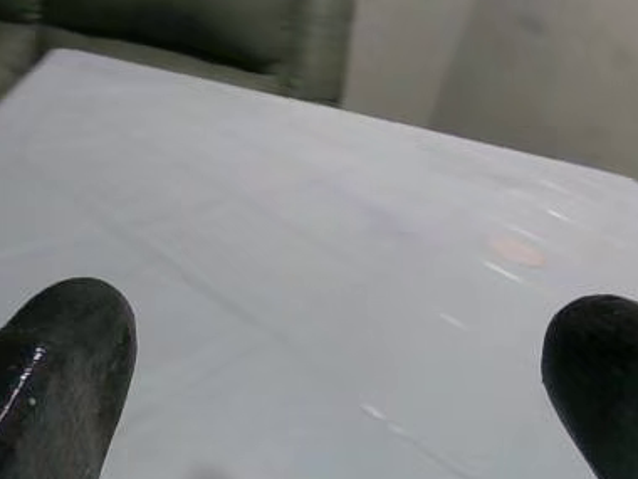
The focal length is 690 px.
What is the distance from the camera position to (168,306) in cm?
29.7

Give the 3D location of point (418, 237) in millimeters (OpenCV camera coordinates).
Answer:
(70, -1, 480)

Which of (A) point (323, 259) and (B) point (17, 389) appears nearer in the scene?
(B) point (17, 389)

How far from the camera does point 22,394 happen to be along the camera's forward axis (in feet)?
0.214

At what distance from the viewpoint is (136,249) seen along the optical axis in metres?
0.341

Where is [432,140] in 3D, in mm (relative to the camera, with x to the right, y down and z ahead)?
(132, -115, 800)

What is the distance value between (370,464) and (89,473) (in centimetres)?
16.8

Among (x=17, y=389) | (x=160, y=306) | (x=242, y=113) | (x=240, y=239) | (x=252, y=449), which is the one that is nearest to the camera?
(x=17, y=389)

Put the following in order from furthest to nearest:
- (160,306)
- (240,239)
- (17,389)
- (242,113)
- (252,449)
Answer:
(242,113) > (240,239) > (160,306) > (252,449) > (17,389)

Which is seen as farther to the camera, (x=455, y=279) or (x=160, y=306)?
(x=455, y=279)

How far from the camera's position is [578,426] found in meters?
0.095

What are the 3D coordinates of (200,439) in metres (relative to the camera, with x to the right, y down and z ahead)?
(-0.040, 0.067, 0.223)

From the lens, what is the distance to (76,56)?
0.717 m

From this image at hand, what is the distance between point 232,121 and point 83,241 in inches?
13.40

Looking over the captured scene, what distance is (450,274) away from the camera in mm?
431

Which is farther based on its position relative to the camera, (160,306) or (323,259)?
(323,259)

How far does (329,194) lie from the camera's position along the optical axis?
1.688ft

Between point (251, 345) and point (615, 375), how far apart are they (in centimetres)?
21.3

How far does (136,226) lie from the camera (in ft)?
1.202

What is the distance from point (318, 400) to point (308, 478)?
4.5 centimetres

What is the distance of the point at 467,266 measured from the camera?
45.3 cm

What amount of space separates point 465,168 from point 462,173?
1.16 inches

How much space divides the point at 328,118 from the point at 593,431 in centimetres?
70.3
